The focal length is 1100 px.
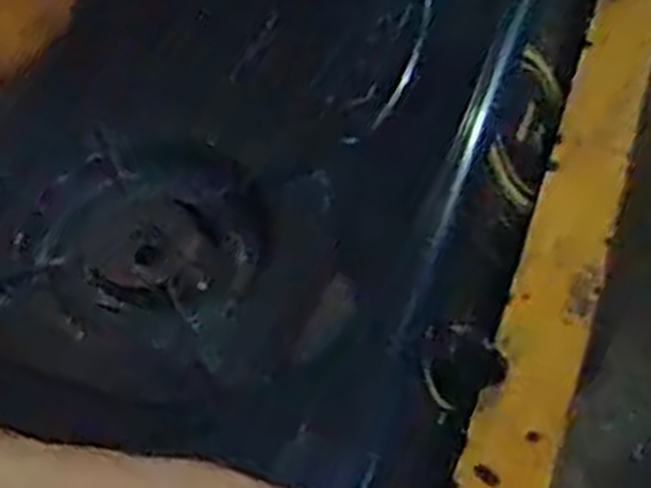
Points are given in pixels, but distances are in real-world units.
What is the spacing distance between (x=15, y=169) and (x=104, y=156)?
0.205 ft

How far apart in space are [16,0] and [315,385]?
534 millimetres

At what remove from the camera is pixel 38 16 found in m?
0.994

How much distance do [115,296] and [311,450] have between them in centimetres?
15.9

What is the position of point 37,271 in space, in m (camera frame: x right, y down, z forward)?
(-0.185, 0.017, 0.705)

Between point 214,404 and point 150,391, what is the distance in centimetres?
3.9

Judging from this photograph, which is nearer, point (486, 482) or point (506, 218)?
point (486, 482)

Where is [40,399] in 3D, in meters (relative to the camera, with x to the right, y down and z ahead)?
(-0.173, 0.094, 0.673)

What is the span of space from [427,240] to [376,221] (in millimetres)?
40

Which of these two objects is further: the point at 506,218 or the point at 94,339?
the point at 506,218

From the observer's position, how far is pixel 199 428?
0.669 metres

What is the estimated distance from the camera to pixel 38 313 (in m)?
0.692

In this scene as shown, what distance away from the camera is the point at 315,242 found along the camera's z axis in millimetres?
756

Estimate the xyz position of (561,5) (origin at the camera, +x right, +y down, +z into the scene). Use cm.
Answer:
(21.2, -21.5, 97.8)

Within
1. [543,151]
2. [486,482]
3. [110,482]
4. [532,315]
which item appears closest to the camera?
[110,482]

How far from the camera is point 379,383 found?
0.675 meters

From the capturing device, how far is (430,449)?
0.667 m

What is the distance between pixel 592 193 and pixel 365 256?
0.171m

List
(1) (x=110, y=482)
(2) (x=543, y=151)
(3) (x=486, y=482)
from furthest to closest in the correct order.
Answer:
(2) (x=543, y=151) → (3) (x=486, y=482) → (1) (x=110, y=482)

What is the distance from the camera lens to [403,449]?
0.665 meters

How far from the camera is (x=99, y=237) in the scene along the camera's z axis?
728 millimetres

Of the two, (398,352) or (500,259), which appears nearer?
(398,352)

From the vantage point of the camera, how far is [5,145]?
76.5 centimetres
